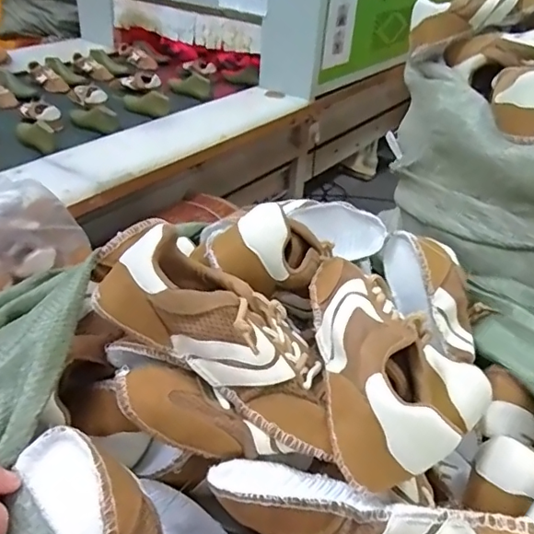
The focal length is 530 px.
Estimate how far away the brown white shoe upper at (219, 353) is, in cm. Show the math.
Edge pixels: (94, 293), (332, 457)
True size ~ 21.0 cm
Apparent size = sqrt((332 - 94)**2 + (457 - 293)**2) = 289 px
Depth = focal length * true size / apparent size = 530 * 21.0 / 289 = 38.5 cm
